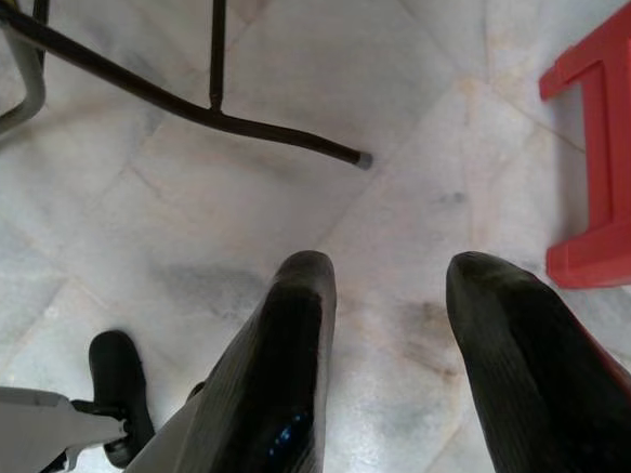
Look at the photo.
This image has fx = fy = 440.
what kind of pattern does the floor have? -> It has a pale marble-like look with grey and brownish veining.
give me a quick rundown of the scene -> The camera looks down at a pale tiled floor, with two dark gripper fingers reaching in from the bottom. A dark metal tube frame is at the upper left and a red plastic stool-like object is at the right edge. A black shoe-like shape and a light grey part show at the lower left.
Need to know if the tiled floor at (x=303, y=230) is further from the camera than the black table leg at (x=173, y=100). Return JSON. -> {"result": true}
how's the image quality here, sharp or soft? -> It's a bit soft and grainy, but the main shapes are still easy to make out.
